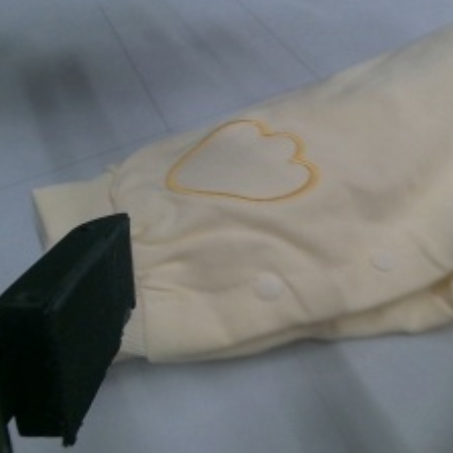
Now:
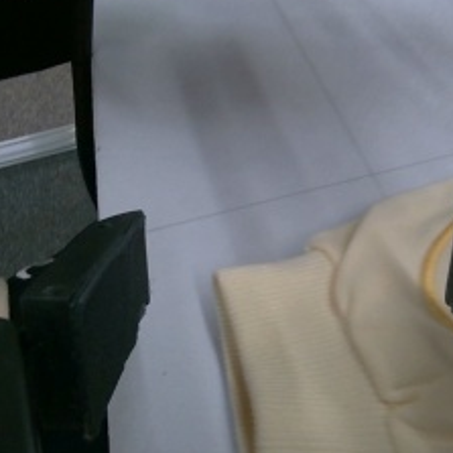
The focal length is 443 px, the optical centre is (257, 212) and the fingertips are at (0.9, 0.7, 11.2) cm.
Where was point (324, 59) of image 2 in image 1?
[143, 60]
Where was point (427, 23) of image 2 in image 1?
[224, 27]
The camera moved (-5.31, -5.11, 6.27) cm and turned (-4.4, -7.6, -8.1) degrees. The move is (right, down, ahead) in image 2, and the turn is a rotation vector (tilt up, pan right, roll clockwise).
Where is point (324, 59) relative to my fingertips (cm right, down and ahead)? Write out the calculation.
In image 1: (143, 60)
Lens distortion: small
With the camera's turn undone = (143, 60) rotated by (4.4, 7.6, 8.1) degrees = (226, 14)
Disparity in x = 226 − 324 = -98 px
Pixels from centre = 226 − 257 = -31 px
Depth = (focal length × move right − pixels from centre × move ahead) ÷ disparity = (443 × (-5.31) − (-31) × 6.27) ÷ (-98) = (-2352.33 − (-194.37)) ÷ (-98) = -2157.96 ÷ (-98) = 22.0 cm
Right of the camera = (x − centre x) × depth ÷ focal length = (324 − 257) × 22.0 ÷ 443 = 3.3 cm
Down from the camera = (y − centre y) × depth ÷ focal length = (59 − 212) × 22.0 ÷ 443 = -7.6 cm
From the fingertips = (right, down, depth) − fingertips = (3.3, -7.6, 22.0) − (0.9, 0.7, 11.2) = (2.4, -8.3, 10.8) cm
Between the fingers? no
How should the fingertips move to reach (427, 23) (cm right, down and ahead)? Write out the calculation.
In image 1: (224, 27)
Lens distortion: small
With the camera's turn undone = (224, 27) rotated by (4.4, 7.6, 8.1) degrees = (312, -14)
Disparity in x = 312 − 427 = -115 px
Pixels from centre = 312 − 257 = 55 px
Depth = (focal length × move right − pixels from centre × move ahead) ÷ disparity = (443 × (-5.31) − 55 × 6.27) ÷ (-115) = (-2352.33 − 344.85) ÷ (-115) = -2697.18 ÷ (-115) = 23.5 cm
Right of the camera = (x − centre x) × depth ÷ focal length = (427 − 257) × 23.5 ÷ 443 = 9.0 cm
Down from the camera = (y − centre y) × depth ÷ focal length = (23 − 212) × 23.5 ÷ 443 = -10.0 cm
From the fingertips = (right, down, depth) − fingertips = (9.0, -10.0, 23.5) − (0.9, 0.7, 11.2) = (8.1, -10.7, 12.3) cm
Between the fingers? no
